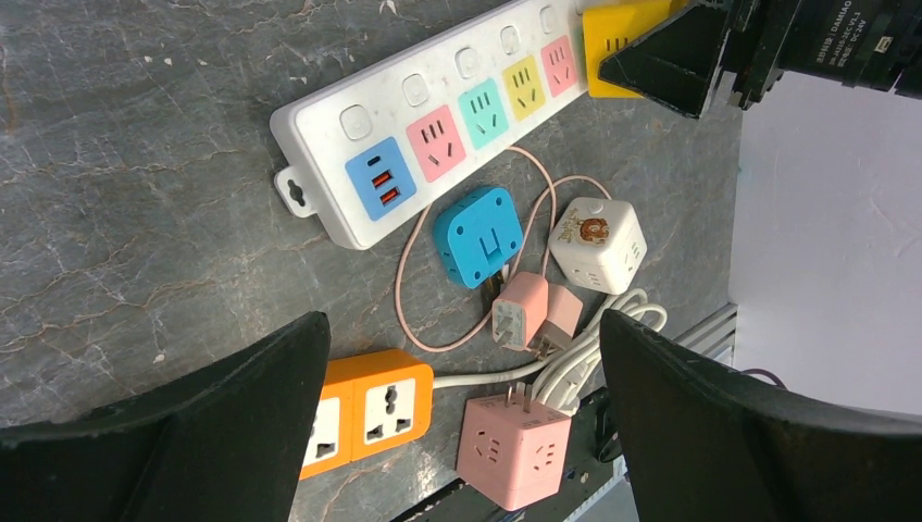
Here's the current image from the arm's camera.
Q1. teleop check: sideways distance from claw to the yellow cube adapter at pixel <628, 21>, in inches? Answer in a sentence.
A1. The left/right gap between the gripper fingers and the yellow cube adapter at pixel <628, 21> measures 4 inches to the right.

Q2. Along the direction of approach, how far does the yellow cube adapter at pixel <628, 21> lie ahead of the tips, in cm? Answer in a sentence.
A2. The forward distance from the fingertips along the gripper's pointing direction to the yellow cube adapter at pixel <628, 21> is 23 centimetres.

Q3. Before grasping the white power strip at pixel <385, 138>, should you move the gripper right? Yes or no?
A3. no

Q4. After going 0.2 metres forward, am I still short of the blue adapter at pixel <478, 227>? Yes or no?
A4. no

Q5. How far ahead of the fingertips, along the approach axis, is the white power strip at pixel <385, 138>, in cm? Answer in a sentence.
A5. The along-axis distance from the fingertips to the white power strip at pixel <385, 138> works out to 12 centimetres.

